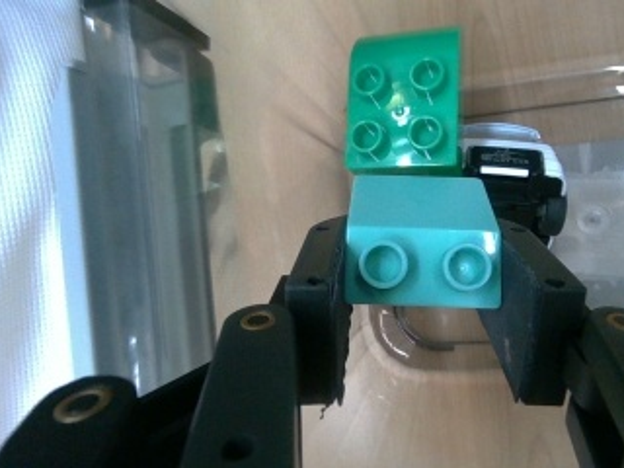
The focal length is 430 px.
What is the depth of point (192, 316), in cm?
8.9
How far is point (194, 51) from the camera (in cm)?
8.7
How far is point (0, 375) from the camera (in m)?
0.198
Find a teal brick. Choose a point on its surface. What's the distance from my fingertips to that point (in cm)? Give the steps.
Where the fingertips would meet: at (407, 257), depth ≈ 11.2 cm
Teal brick: at (422, 229), depth ≈ 9.1 cm
Forward = object depth - fingertip depth = 9.1 - 11.2 = -2.1 cm
Right of the fingertips ≈ 0.2 cm
Down from the fingertips ≈ -0.7 cm
Straight-line distance = √(forward² + right² + down²) = √((-2.1)² + 0.2² + (-0.7)²) = 2.2 cm
